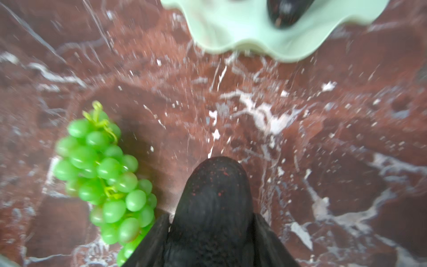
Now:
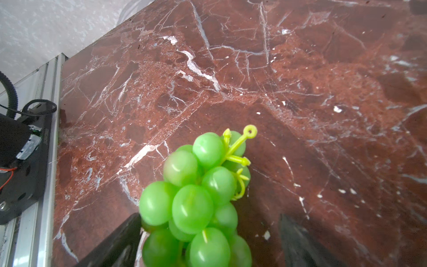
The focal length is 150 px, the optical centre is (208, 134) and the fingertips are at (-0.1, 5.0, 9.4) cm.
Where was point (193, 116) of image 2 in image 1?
[77, 115]
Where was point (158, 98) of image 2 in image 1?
[37, 119]
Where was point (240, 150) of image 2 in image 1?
[101, 118]
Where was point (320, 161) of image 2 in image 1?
[160, 96]
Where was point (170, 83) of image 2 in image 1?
[39, 101]
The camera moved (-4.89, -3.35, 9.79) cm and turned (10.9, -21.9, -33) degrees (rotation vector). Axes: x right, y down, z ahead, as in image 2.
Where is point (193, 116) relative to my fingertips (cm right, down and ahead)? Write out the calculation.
Match in image 1: (77, 115)
Lens distortion: small
With the camera's turn undone = (77, 115) rotated by (-10.9, 21.9, 33) degrees = (172, 104)
Shift in x = 172 - 193 = -21 px
Pixels from centre = 172 - 208 = -36 px
Depth = (focal length × move right - pixels from centre × move ahead) / shift = (150 × (-4.89) - (-36) × 9.79) / (-21) = (-733.5 - (-352.44)) / (-21) = -381.06 / (-21) = 18.1 cm
Right of the camera ≈ -1.8 cm
Down from the camera ≈ -2.0 cm
From the fingertips = (right, down, depth) - fingertips = (-1.8, -2.0, 18.1) - (-0.1, 5.0, 9.4) = (-1.7, -7.0, 8.7) cm
Between the fingers? no
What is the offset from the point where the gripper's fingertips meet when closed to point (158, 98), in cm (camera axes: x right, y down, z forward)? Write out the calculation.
Match in image 1: (37, 119)
Lens distortion: small
With the camera's turn undone = (37, 119) rotated by (-10.9, 21.9, 33) degrees = (151, 94)
Shift in x = 151 - 158 = -7 px, too small to triangulate
Depth by eye ≈ 20.7 cm
Right of the camera ≈ -6.8 cm
Down from the camera ≈ -4.6 cm
From the fingertips = (right, down, depth) - fingertips = (-6.8, -4.6, 20.7) - (-0.1, 5.0, 9.4) = (-6.7, -9.6, 11.3) cm
Between the fingers? no
